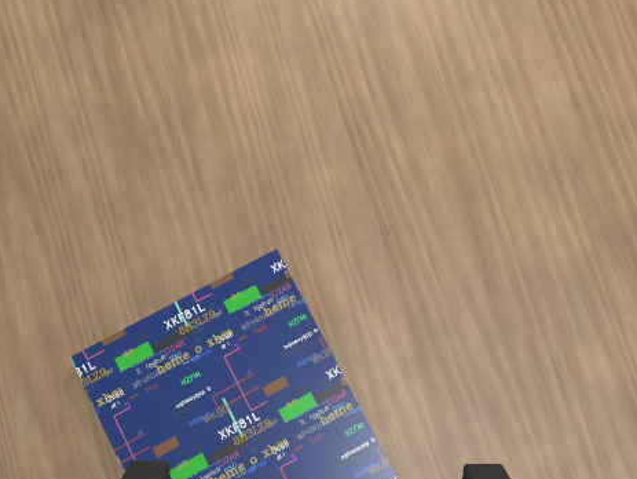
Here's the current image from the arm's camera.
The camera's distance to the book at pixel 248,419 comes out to 40 cm.
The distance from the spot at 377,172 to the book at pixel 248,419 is 20 cm.
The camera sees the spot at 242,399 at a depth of 40 cm.
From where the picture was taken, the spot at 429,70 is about 45 cm away.
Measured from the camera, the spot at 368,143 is 44 cm away.
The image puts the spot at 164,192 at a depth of 43 cm.
